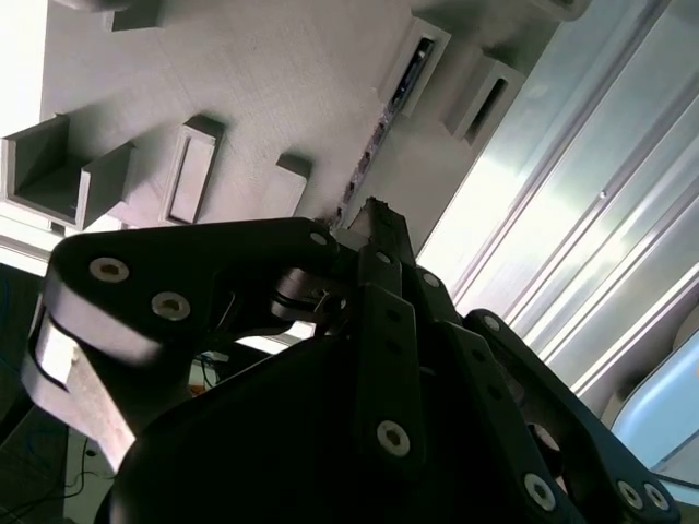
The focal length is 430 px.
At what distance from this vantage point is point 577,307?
0.269 metres

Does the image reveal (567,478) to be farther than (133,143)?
No

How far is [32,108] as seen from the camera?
0.715 feet

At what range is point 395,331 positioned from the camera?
0.091m

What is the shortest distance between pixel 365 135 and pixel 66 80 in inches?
5.73

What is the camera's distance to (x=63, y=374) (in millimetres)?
78

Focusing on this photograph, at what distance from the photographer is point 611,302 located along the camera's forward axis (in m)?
0.266

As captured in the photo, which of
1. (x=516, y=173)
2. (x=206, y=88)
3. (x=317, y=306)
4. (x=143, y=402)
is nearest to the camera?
(x=143, y=402)

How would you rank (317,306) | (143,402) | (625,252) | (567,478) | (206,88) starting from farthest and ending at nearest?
(625,252) → (206,88) → (317,306) → (567,478) → (143,402)

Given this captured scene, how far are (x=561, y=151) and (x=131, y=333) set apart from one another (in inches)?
8.59

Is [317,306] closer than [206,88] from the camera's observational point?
Yes

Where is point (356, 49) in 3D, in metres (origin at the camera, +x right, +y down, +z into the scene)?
(0.004, -0.094, 0.193)

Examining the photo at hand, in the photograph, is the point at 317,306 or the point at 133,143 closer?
the point at 317,306

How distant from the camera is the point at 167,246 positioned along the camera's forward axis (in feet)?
0.292

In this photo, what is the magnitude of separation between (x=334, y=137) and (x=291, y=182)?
3.1 cm

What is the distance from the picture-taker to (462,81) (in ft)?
0.650

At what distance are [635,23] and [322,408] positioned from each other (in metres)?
0.218

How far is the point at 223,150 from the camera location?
22.0cm

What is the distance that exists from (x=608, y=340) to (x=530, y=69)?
7.32 inches

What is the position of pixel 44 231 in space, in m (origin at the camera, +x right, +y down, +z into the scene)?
(-0.183, -0.016, 0.258)

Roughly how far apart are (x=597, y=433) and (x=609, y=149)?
0.174 metres

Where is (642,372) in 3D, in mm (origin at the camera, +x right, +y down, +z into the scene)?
(202, 79, 294)

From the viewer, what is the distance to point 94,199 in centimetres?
20.2
